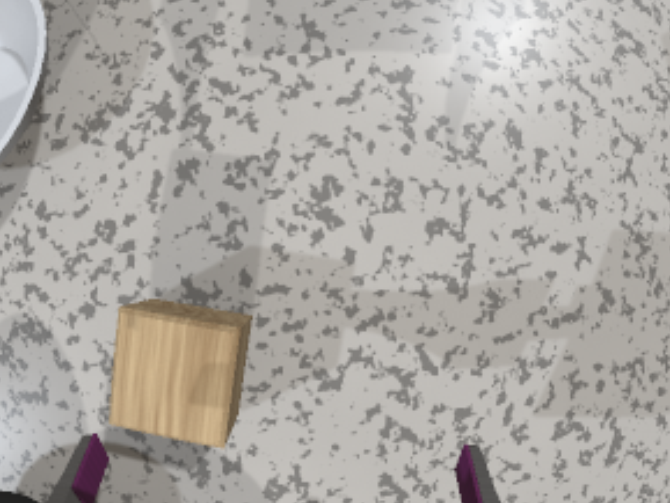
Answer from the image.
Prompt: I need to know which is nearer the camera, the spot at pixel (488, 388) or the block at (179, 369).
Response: the block at (179, 369)

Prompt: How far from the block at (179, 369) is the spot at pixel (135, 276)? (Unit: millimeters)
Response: That's roughly 50 mm.

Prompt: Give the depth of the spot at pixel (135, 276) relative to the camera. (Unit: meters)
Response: About 0.152 m from the camera.

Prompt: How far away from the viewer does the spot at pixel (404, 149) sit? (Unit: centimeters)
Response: It's roughly 16.0 cm from the lens.

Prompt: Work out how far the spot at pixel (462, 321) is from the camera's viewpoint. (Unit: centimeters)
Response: About 16.0 cm from the camera.

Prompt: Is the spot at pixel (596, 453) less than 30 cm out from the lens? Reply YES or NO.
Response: YES

